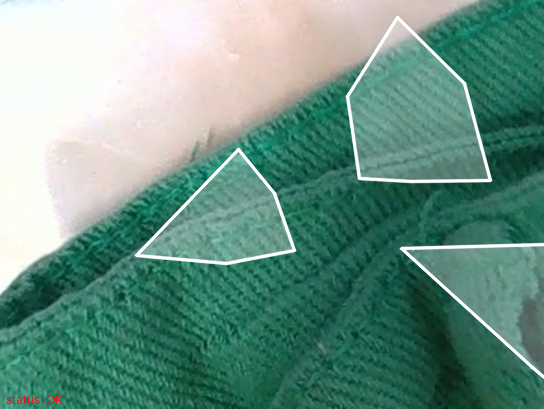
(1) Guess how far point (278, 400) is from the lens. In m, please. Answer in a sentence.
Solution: The distance from the camera to point (278, 400) is 0.088 m.
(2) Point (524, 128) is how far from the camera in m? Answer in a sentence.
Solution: In this image, the depth of point (524, 128) is roughly 0.089 m.
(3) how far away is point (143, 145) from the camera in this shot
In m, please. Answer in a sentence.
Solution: From where the picture was taken, point (143, 145) is about 0.103 m away.
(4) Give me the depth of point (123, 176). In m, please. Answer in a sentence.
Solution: From the viewpoint of this photo, point (123, 176) is 0.104 m away.
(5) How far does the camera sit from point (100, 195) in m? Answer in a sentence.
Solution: The camera depth at point (100, 195) is 0.104 m.
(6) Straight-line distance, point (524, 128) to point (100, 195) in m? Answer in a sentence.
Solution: The direct distance between point (524, 128) and point (100, 195) works out to 0.058 m.
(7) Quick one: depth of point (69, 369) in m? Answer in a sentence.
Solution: The camera sees point (69, 369) at a depth of 0.094 m.
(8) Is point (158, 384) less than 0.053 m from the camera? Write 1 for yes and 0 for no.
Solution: 0
